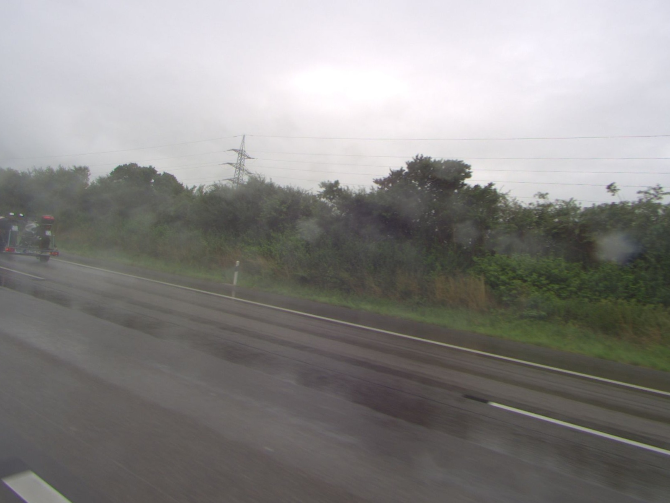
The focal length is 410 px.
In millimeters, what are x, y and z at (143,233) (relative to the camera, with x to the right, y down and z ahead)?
(-13612, -1241, 29561)

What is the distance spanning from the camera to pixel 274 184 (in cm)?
2669

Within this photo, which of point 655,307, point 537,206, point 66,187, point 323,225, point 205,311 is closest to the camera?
point 205,311

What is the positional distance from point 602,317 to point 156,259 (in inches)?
902

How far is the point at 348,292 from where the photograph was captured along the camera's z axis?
18783 millimetres

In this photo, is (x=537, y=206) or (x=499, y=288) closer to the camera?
(x=499, y=288)

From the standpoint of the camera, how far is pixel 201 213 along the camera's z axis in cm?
2862

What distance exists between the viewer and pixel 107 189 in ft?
106

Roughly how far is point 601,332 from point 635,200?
657cm

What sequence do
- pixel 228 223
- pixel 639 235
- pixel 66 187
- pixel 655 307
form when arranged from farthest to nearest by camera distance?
1. pixel 66 187
2. pixel 228 223
3. pixel 639 235
4. pixel 655 307

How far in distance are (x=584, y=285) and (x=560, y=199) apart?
205 inches

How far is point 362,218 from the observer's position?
78.1 feet

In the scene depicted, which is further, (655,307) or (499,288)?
(499,288)

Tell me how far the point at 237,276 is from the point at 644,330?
1563 cm

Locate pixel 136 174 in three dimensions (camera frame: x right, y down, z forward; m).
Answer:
(-15.69, -5.82, 33.09)

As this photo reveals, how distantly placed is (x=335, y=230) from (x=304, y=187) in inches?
168

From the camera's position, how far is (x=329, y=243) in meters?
21.9

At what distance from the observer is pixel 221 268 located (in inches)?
915

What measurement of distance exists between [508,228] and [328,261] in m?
8.63

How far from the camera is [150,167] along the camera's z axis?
3188cm

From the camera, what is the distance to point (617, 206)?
16.1 metres

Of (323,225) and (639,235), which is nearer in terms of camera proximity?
(639,235)

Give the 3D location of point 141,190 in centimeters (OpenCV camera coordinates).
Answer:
(-1493, -450, 3222)
